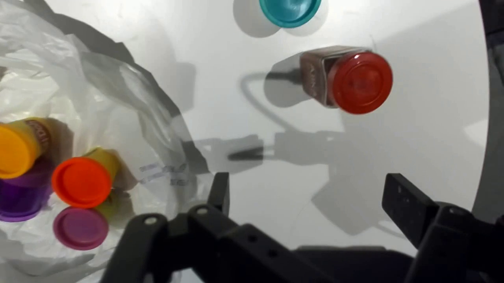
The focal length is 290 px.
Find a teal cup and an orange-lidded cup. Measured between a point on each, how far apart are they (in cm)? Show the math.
Teal cup: at (290, 11), depth ≈ 23.2 cm
Orange-lidded cup: at (82, 181), depth ≈ 27.5 cm
Difference in the image plane ≈ 24.0 cm
Depth difference = 27.5 − 23.2 = 4.3 cm
Straight-line distance = √(difference in the image plane² + depth difference²) = √(24.0² + 4.3²) = 24.4 cm
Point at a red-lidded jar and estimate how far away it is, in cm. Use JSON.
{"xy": [360, 82], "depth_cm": 20.0}
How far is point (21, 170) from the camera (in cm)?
26.2
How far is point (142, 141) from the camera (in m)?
0.264
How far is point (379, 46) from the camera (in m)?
0.299
